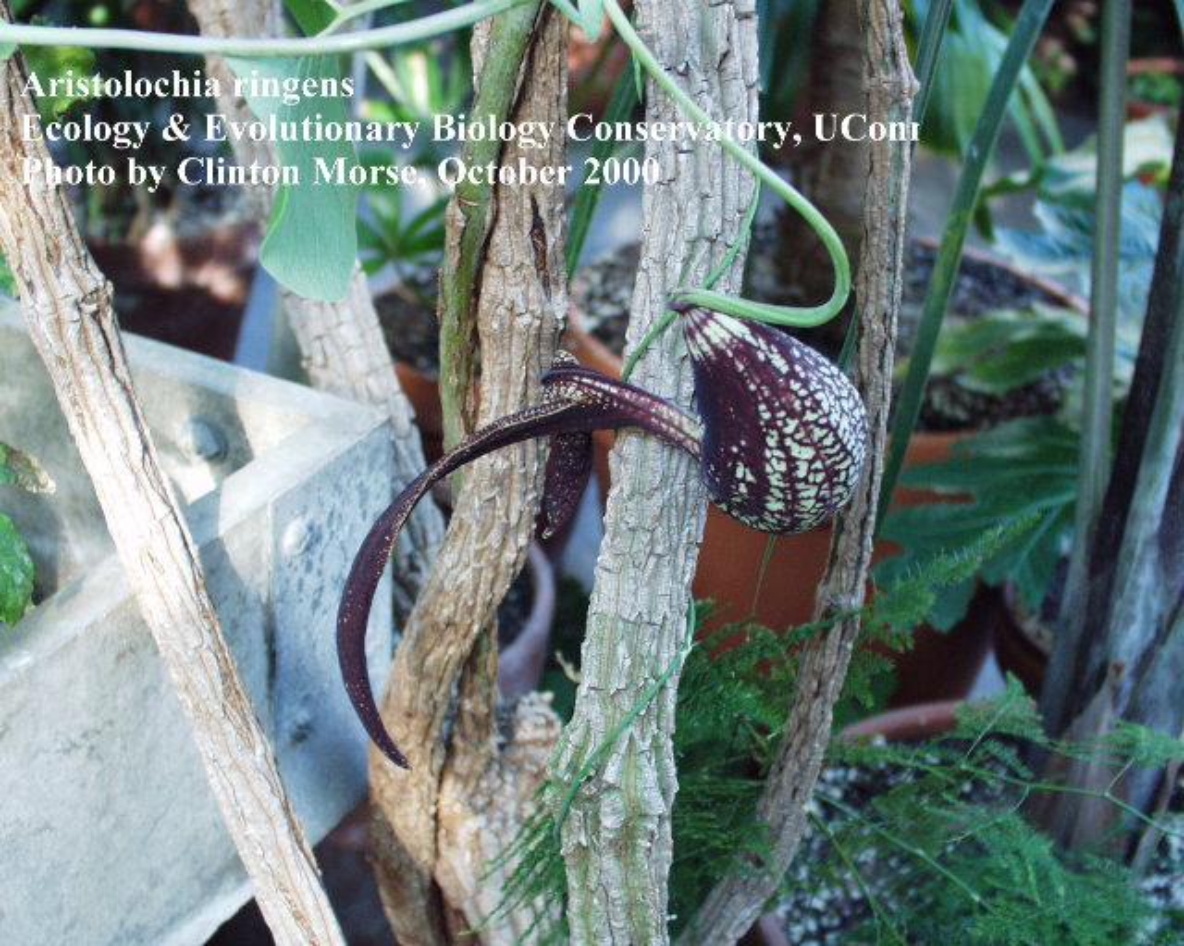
1. What's the camera depth reading for the green leaf seen at (x=308, y=204)?
approximately 48.3 cm
2. which is deeper the terracotta pot seen at (x=184, y=284) or the dark maroon flower lip seen at (x=548, y=419)
the terracotta pot
3. Please work out how wide the curved flower tube seen at (x=737, y=448) is.
approximately 6.4 cm
